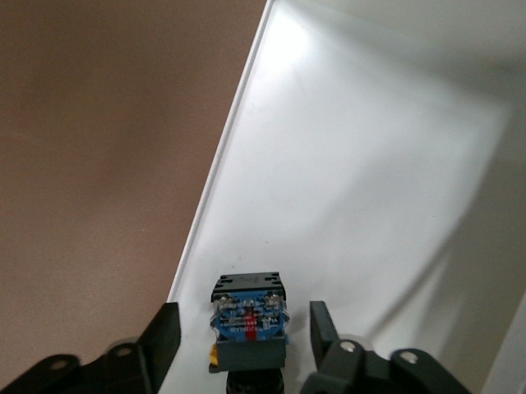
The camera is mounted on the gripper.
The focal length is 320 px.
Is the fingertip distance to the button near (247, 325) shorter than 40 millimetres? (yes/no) yes
